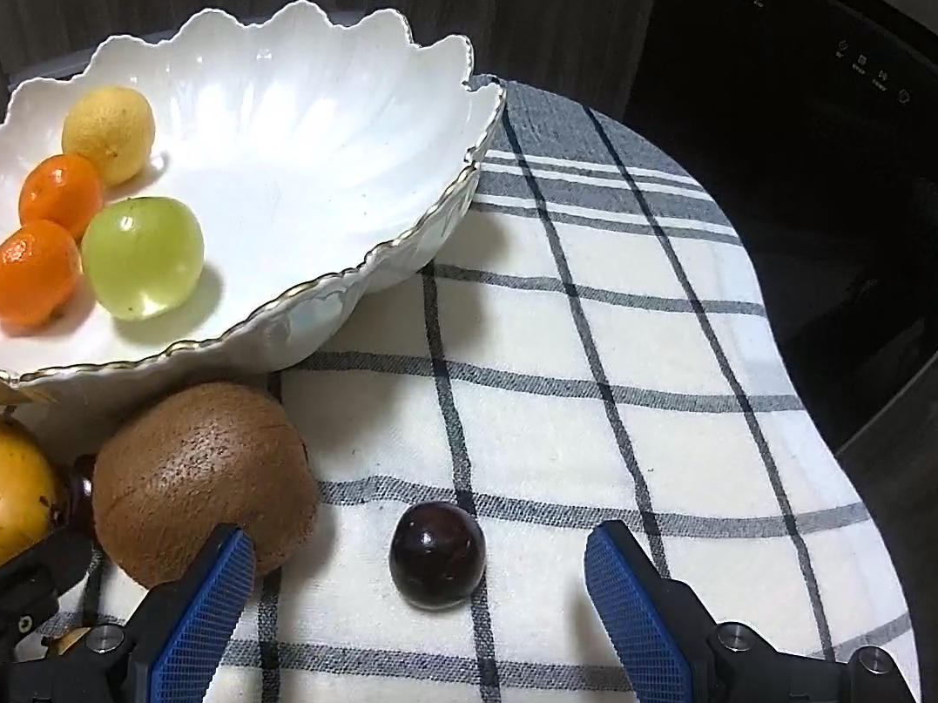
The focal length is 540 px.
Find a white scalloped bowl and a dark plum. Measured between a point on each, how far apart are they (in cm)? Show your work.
White scalloped bowl: at (323, 132), depth ~ 26.7 cm
Dark plum: at (435, 554), depth ~ 13.2 cm
Gap in the image plane ~ 18.8 cm
Depth gap = 26.7 - 13.2 = 13.5 cm
Distance = sqrt(gap in the image plane**2 + depth gap**2) = sqrt(18.8**2 + 13.5**2) = 23.1 cm
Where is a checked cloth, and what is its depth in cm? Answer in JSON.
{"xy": [586, 352], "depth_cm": 20.1}
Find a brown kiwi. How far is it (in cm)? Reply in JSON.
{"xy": [201, 478], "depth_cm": 11.6}
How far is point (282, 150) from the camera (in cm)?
27.0
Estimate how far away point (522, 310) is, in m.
0.213
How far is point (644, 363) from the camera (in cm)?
20.0
